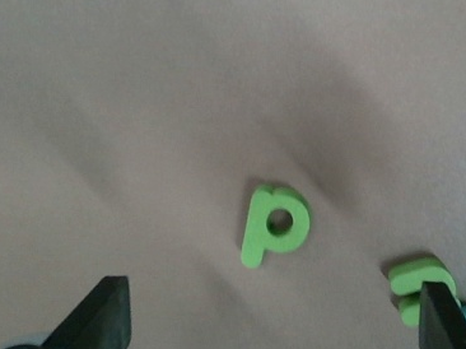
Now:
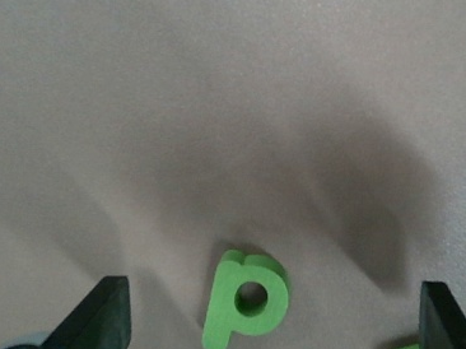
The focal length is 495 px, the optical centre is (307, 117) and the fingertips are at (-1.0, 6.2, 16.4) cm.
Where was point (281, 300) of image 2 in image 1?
[303, 223]
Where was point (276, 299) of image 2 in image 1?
[300, 223]
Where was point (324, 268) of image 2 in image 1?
[338, 198]
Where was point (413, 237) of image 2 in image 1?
[410, 173]
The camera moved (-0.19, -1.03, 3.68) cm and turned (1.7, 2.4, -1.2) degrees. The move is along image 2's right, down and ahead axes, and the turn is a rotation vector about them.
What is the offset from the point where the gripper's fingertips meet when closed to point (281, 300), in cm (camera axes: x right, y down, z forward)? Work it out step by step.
In image 1: (303, 223)
Lens distortion: small
Without the rotation = (303, 223) rotated by (-1.7, -2.4, 1.2) degrees = (280, 238)
Parallax in y = 238 - 300 = -62 px
Pixels from centre = 238 - 117 = 121 px
Depth = (focal length * move down - pixels from centre * move ahead) / parallax = (495 * (-1.03) - 121 * 3.68) / (-62) = (-509.85 - 445.28) / (-62) = -955.13 / (-62) = 15.4 cm
Right of the camera = (x - centre x) * depth / focal length = (281 - 307) * 15.4 / 495 = -0.8 cm
Down from the camera = (y - centre y) * depth / focal length = (300 - 117) * 15.4 / 495 = 5.7 cm
Offset = (right, down, depth) - fingertips = (-0.8, 5.7, 15.4) - (-1.0, 6.2, 16.4) = (0.2, -0.5, -1.0) cm
Between the fingers? yes
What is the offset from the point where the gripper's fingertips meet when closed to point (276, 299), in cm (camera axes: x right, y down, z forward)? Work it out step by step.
In image 1: (300, 223)
Lens distortion: small
Without the rotation = (300, 223) rotated by (-1.7, -2.4, 1.2) degrees = (277, 238)
Parallax in y = 238 - 299 = -61 px
Pixels from centre = 238 - 117 = 121 px
Depth = (focal length * move down - pixels from centre * move ahead) / parallax = (495 * (-1.03) - 121 * 3.68) / (-61) = (-509.85 - 445.28) / (-61) = -955.13 / (-61) = 15.7 cm
Right of the camera = (x - centre x) * depth / focal length = (276 - 307) * 15.7 / 495 = -1.0 cm
Down from the camera = (y - centre y) * depth / focal length = (299 - 117) * 15.7 / 495 = 5.8 cm
Offset = (right, down, depth) - fingertips = (-1.0, 5.8, 15.7) - (-1.0, 6.2, 16.4) = (0.0, -0.4, -0.7) cm
Between the fingers? yes
